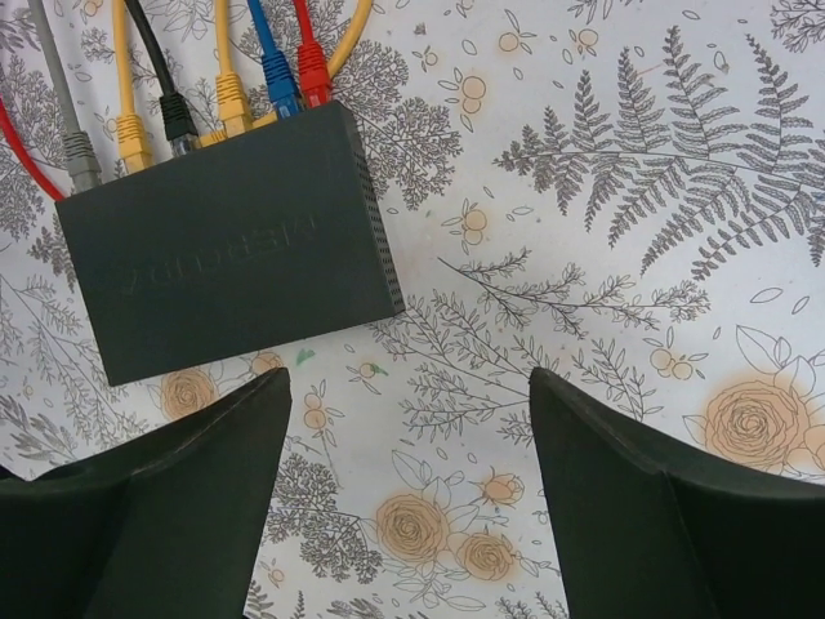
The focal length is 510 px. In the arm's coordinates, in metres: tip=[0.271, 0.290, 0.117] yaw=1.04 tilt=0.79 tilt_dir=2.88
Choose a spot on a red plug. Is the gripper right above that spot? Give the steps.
Red plug: at (313, 76)
Spot straight below the gripper: (465, 331)
Error right in the image ≈ -0.068 m
Error up in the image ≈ 0.119 m
Image right, in the arm's axes = (cos(yaw), sin(yaw)) = (cos(1.04), sin(1.04)) = (0.506, 0.862)
Image up, in the arm's axes = (-sin(yaw), cos(yaw)) = (-0.862, 0.506)
Move = error right · image right + error up · image up = -0.068 · (0.506, 0.862) + 0.119 · (-0.862, 0.506) = (-0.137, 0.002) m
Goal = tip + move = (0.271, 0.290) + (-0.137, 0.002) = (0.134, 0.292) m
Distance to move = √((-0.137)² + 0.002²) = 0.137 m
Lined up (within 0.02 m)? 0.137 ≥ 0.02, so no
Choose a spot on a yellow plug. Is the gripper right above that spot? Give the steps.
Yellow plug: at (133, 145)
Spot straight below the gripper: (465, 331)
Error right in the image ≈ -0.166 m
Error up in the image ≈ 0.093 m
Image right, in the arm's axes = (cos(yaw), sin(yaw)) = (cos(1.04), sin(1.04)) = (0.506, 0.862)
Image up, in the arm's axes = (-sin(yaw), cos(yaw)) = (-0.862, 0.506)
Move = error right · image right + error up · image up = -0.166 · (0.506, 0.862) + 0.093 · (-0.862, 0.506) = (-0.164, -0.096) m
Goal = tip + move = (0.271, 0.290) + (-0.164, -0.096) = (0.107, 0.194) m
Distance to move = √((-0.164)² + (-0.096)²) = 0.190 m
Lined up (within 0.02 m)? 0.190 ≥ 0.02, so no
